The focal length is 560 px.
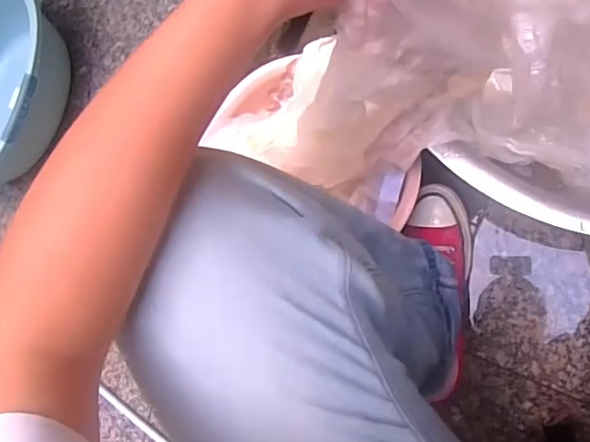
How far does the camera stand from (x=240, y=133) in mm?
591

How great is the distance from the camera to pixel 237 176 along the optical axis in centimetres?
30.3

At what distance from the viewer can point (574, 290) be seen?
0.598m

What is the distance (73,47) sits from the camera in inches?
34.90

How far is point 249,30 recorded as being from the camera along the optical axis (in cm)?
26.4

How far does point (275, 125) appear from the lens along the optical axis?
57.6 centimetres

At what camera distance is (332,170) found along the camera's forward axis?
1.767ft

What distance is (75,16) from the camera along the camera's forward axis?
0.925 meters
